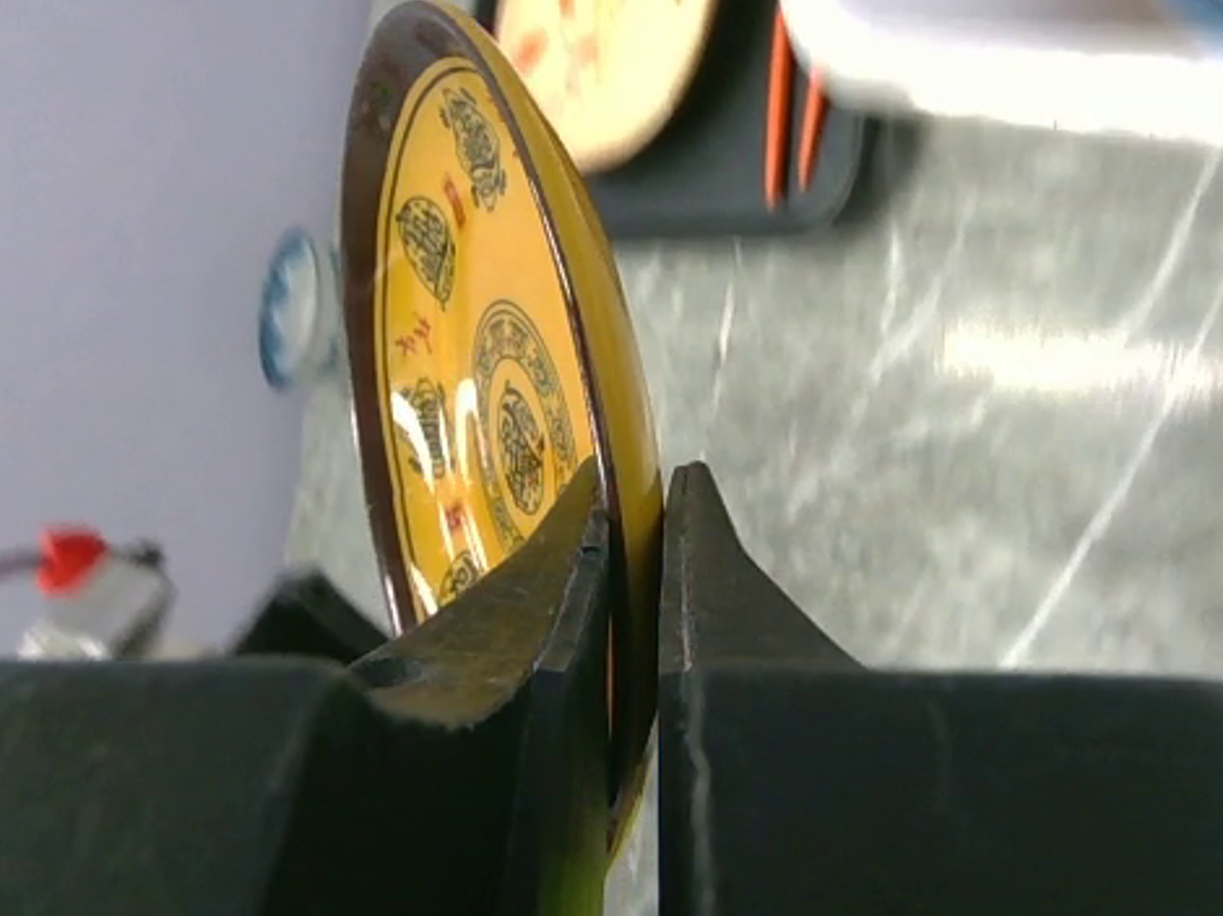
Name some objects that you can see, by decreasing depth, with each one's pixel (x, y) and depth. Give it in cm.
orange chopstick: [779, 97], 45.0 cm
orange chopstick: [813, 115], 43.6 cm

